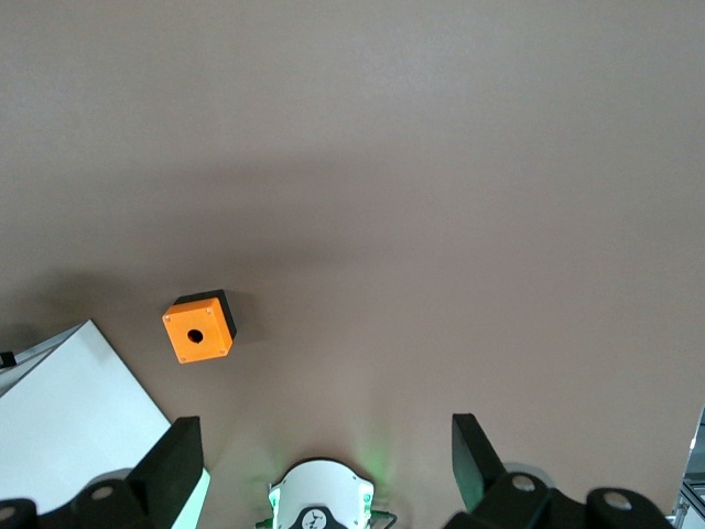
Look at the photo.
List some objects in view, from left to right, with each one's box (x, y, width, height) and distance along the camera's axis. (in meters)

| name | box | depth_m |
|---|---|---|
| white panel | [0, 322, 170, 190] | 0.547 |
| white panel | [0, 326, 79, 71] | 0.594 |
| orange box | [162, 291, 75, 73] | 0.589 |

